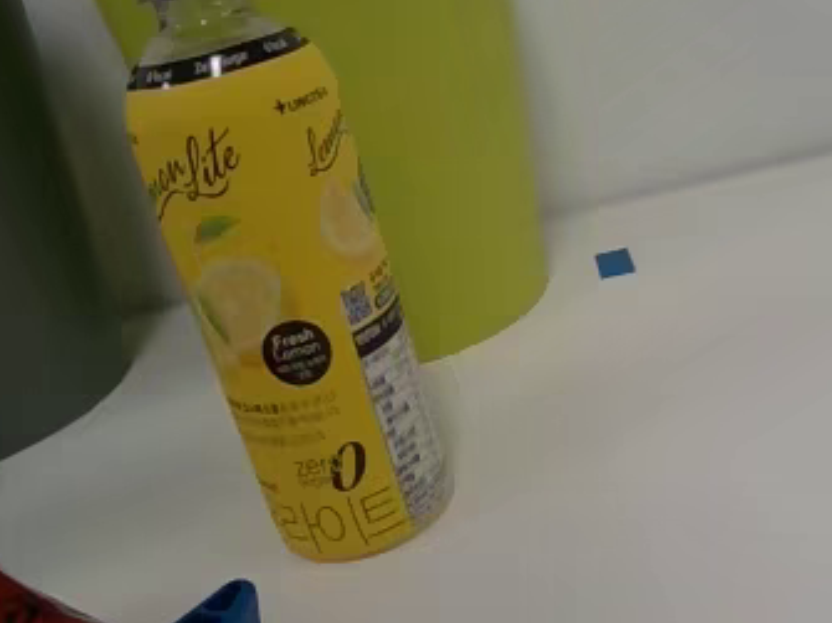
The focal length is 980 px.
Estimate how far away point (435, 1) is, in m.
0.407
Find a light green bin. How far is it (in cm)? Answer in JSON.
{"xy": [386, 45], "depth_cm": 40.0}
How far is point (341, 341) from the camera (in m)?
0.297
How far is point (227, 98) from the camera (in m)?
0.264
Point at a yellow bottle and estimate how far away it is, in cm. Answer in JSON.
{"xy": [281, 266], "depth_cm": 28.3}
